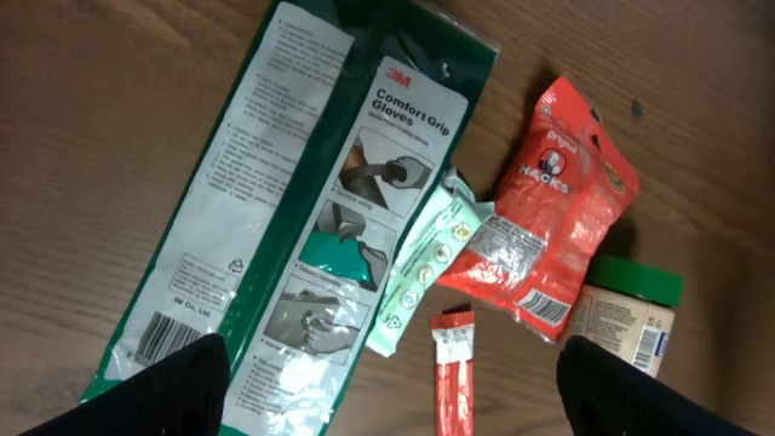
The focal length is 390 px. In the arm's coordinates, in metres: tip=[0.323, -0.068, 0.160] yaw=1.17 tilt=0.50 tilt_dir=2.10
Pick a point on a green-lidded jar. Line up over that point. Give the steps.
Green-lidded jar: pixel (623, 315)
Spot straight below the gripper: (313, 261)
Gap right in the picture ≈ 0.203 m
Gap up in the picture ≈ -0.041 m
Picture right, in the arm's axes = (cos(yaw), sin(yaw)) = (cos(1.17), sin(1.17)) = (0.390, 0.921)
Picture up, in the arm's axes = (-sin(yaw), cos(yaw)) = (-0.921, 0.390)
Move = gap right × picture right + gap up × picture up = 0.203 × (0.390, 0.921) + (-0.041) × (-0.921, 0.390) = (0.117, 0.171) m
Target = tip + move = (0.323, -0.068) + (0.117, 0.171) = (0.440, 0.103) m
Length of the move = √(0.117² + 0.171²) = 0.207 m
Lined up to begin with (within 0.02 m)? 0.207 ≥ 0.02, so no
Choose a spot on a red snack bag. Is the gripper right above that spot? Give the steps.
Red snack bag: pixel (569, 187)
Spot straight below the gripper: (313, 261)
Gap right in the picture ≈ 0.168 m
Gap up in the picture ≈ 0.045 m
Picture right, in the arm's axes = (cos(yaw), sin(yaw)) = (cos(1.17), sin(1.17)) = (0.390, 0.921)
Picture up, in the arm's axes = (-sin(yaw), cos(yaw)) = (-0.921, 0.390)
Move = gap right × picture right + gap up × picture up = 0.168 × (0.390, 0.921) + 0.045 × (-0.921, 0.390) = (0.024, 0.172) m
Target = tip + move = (0.323, -0.068) + (0.024, 0.172) = (0.347, 0.104) m
Length of the move = √(0.024² + 0.172²) = 0.174 m
Lined up (within 0.02 m)? 0.174 ≥ 0.02, so no
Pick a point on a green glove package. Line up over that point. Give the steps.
Green glove package: pixel (365, 72)
Spot straight below the gripper: (313, 261)
Gap right in the picture ≈ 0.031 m
Gap up in the picture ≈ 0.111 m
Picture right, in the arm's axes = (cos(yaw), sin(yaw)) = (cos(1.17), sin(1.17)) = (0.390, 0.921)
Picture up, in the arm's axes = (-sin(yaw), cos(yaw)) = (-0.921, 0.390)
Move = gap right × picture right + gap up × picture up = 0.031 × (0.390, 0.921) + 0.111 × (-0.921, 0.390) = (-0.090, 0.072) m
Target = tip + move = (0.323, -0.068) + (-0.090, 0.072) = (0.233, 0.004) m
Length of the move = √((-0.090)² + 0.072²) = 0.115 m
Lined up to begin with (within 0.02 m)? 0.115 ≥ 0.02, so no
